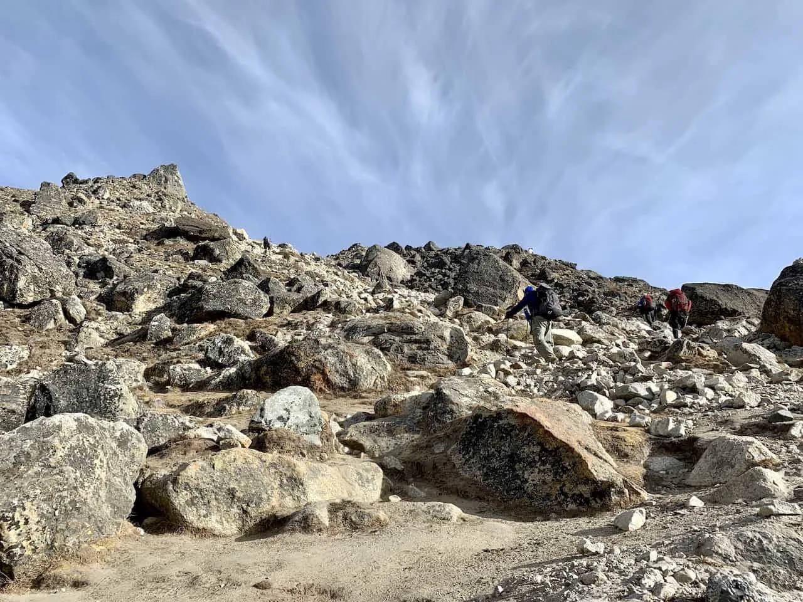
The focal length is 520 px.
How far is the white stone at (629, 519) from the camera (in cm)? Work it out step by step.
Endpoints: (613, 525), (646, 515)
True span ≈ 30.4 cm
Apparent span = sqrt((646 - 613)^2 + (525 - 515)^2) = 34 px
Depth = focal length * true span / apparent span = 520 * 30.4 / 34 = 464.9 cm
